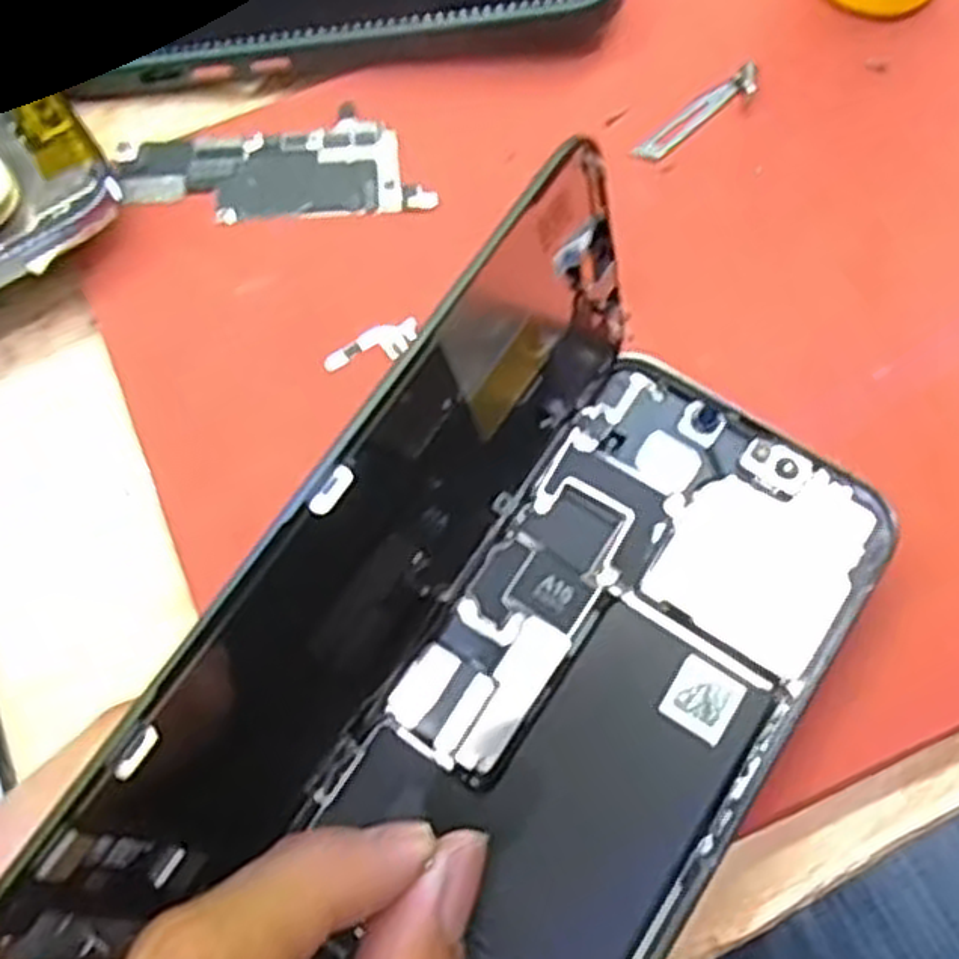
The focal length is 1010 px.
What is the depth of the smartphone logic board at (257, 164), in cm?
23.9
